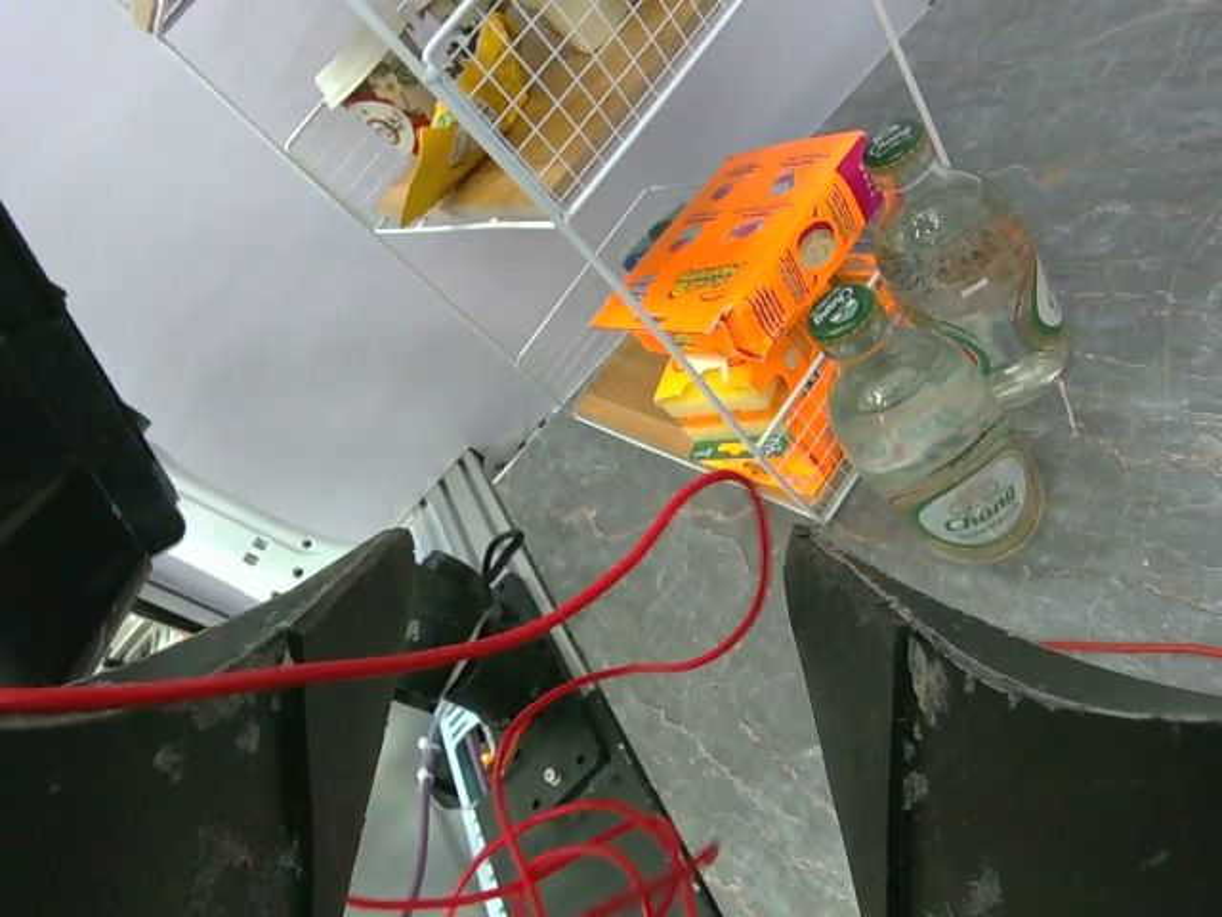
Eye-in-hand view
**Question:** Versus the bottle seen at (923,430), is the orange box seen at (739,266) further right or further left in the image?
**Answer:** Left.

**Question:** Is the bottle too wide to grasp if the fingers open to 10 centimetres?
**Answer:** No.

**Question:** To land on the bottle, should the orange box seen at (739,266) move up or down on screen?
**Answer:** Down.

